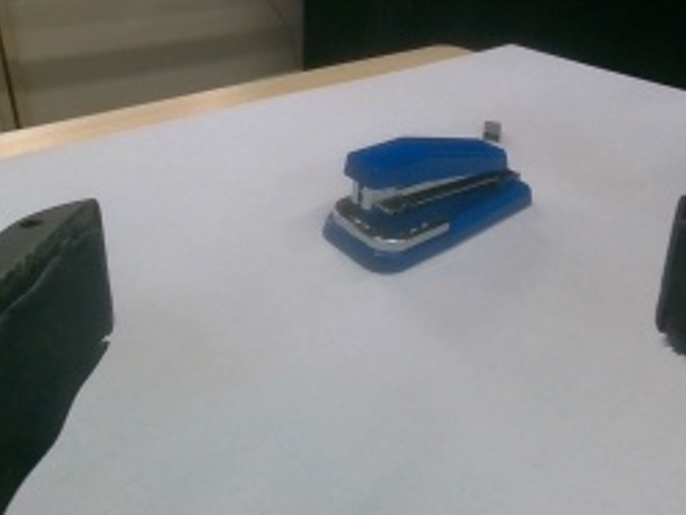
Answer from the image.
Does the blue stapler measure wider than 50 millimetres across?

Yes.

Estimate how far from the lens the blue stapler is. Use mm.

333

